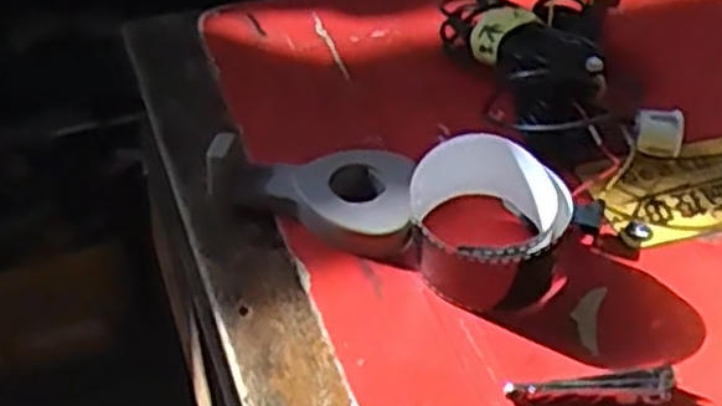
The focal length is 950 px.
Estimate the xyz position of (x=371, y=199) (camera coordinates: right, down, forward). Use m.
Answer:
(0.005, -0.002, 0.416)

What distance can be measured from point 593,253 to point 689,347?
0.058m

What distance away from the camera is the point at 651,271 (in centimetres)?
40.8

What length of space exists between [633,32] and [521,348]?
9.57 inches

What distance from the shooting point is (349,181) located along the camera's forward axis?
0.421 metres

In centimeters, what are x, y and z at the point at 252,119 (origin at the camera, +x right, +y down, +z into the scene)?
(-5.7, -4.4, 49.8)

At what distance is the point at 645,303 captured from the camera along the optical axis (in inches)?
15.49

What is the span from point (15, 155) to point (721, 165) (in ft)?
3.094

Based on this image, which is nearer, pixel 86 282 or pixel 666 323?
pixel 666 323

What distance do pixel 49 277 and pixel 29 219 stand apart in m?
0.083

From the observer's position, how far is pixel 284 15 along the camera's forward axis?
1.763 ft

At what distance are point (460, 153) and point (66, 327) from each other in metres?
1.050

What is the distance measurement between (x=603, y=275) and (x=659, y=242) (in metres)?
0.035

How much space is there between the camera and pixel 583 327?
1.260ft

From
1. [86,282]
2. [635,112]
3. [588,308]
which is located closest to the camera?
[588,308]

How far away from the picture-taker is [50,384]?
1.360m

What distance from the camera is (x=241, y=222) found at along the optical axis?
16.87 inches

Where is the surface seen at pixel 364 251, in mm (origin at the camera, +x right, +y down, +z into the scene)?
(1, 21, 404)

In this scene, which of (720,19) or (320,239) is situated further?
(720,19)

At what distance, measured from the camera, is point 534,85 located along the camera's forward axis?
0.458 metres

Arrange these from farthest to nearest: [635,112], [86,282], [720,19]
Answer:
[86,282] > [720,19] > [635,112]

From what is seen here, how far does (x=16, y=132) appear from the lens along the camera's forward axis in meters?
1.152

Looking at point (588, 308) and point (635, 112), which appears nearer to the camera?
point (588, 308)
